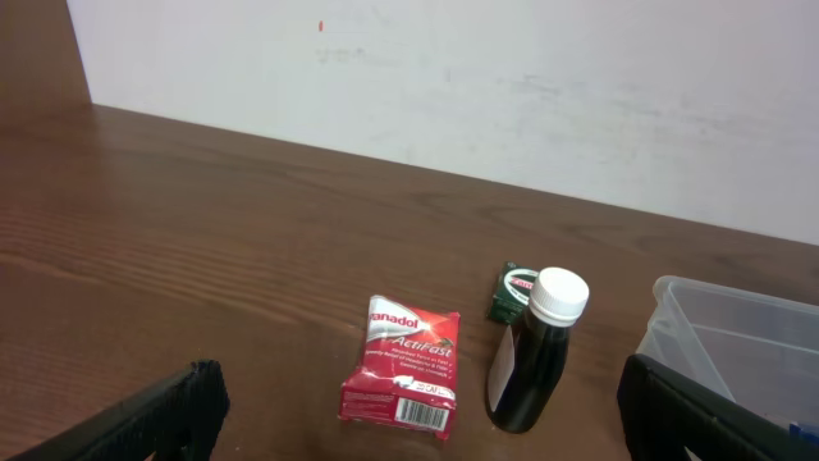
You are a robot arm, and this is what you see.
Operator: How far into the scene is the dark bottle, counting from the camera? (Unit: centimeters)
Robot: 24.1
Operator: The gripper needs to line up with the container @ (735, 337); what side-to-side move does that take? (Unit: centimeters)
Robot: right 22.4
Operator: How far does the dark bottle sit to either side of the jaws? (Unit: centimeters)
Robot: right 6.8
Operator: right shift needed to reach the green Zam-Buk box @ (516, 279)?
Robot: yes
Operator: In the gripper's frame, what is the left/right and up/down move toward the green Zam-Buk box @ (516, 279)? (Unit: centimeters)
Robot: right 9.2, down 13.1
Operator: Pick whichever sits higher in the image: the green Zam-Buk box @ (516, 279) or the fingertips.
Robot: the green Zam-Buk box @ (516, 279)
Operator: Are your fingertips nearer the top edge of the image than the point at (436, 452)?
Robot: yes
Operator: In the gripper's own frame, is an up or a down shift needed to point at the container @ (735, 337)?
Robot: down
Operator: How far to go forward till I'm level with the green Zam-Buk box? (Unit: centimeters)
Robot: 24.6
